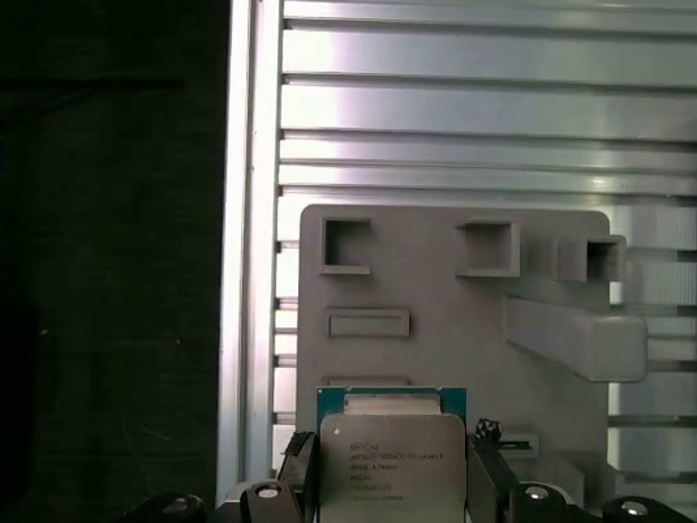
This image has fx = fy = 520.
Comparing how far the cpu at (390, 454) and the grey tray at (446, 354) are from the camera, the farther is the grey tray.
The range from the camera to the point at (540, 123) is 36.5 cm.
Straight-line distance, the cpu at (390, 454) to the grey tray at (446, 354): 21.5 cm.
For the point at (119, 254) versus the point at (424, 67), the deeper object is the point at (119, 254).
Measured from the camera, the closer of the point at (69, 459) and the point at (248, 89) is the point at (248, 89).
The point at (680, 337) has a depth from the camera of 36.5 cm.
